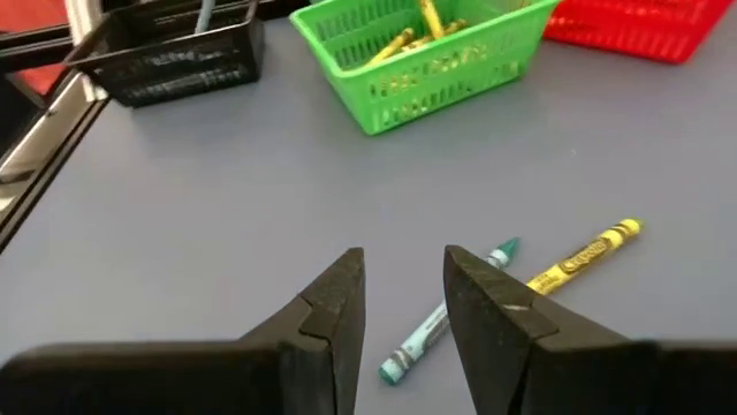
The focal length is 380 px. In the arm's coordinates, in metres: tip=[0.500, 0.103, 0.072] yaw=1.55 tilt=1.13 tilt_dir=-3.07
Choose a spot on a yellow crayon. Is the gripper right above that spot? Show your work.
Yellow crayon: pixel (582, 259)
Where the gripper would land: (422, 358)
Error right in the image ~ 0.076 m
Error up in the image ~ 0.038 m
Image right, in the arm's axes = (cos(yaw), sin(yaw)) = (cos(1.55), sin(1.55)) = (0.021, 1.000)
Image up, in the arm's axes = (-sin(yaw), cos(yaw)) = (-1.000, 0.021)
Move = error right * image right + error up * image up = 0.076 * (0.021, 1.000) + 0.038 * (-1.000, 0.021) = (-0.036, 0.077) m
Goal = tip + move = (0.500, 0.103) + (-0.036, 0.077) = (0.464, 0.180) m
Length of the move = sqrt((-0.036)**2 + 0.077**2) = 0.085 m
Lined up (within 0.02 m)? 0.085 >= 0.02, so no
